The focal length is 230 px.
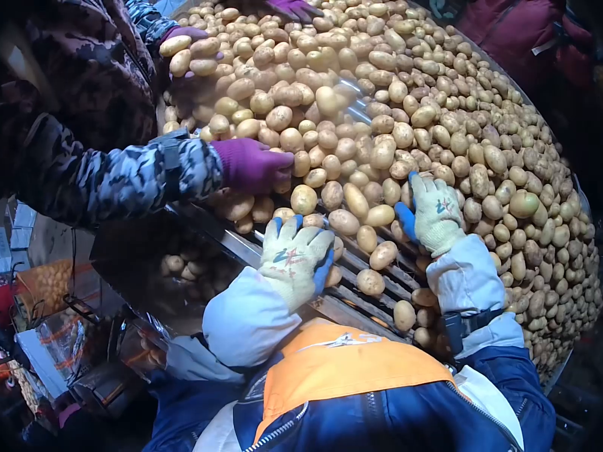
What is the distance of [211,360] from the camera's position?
26.1 centimetres

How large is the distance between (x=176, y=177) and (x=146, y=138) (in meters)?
0.224

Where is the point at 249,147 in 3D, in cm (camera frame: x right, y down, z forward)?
(-7.7, -11.7, 32.6)

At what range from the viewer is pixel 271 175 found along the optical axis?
1.170 ft

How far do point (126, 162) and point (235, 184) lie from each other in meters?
0.169

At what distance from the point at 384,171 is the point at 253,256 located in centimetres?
30.0

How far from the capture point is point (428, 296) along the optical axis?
0.395 metres

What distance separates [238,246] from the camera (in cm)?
38.9

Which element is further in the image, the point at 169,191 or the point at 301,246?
the point at 301,246

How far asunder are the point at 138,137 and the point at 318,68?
15.70 inches

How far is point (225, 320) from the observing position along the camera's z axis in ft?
0.922

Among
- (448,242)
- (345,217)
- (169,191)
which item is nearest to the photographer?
(169,191)

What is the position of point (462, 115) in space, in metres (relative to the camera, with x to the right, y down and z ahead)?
(0.398, -0.270, 0.421)

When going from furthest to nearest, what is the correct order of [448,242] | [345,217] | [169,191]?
[345,217]
[448,242]
[169,191]

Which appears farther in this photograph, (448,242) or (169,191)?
(448,242)

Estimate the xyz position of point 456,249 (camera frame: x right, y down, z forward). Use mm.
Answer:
(230, 37, 286)

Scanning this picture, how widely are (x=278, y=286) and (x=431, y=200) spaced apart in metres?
0.275

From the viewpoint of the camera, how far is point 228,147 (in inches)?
12.11

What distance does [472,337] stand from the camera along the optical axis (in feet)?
0.803

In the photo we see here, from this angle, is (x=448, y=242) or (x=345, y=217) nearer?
(x=448, y=242)

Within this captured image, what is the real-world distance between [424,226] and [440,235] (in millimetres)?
30

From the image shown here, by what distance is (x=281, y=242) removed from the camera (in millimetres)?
347

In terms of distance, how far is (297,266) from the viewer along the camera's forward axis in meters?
0.319
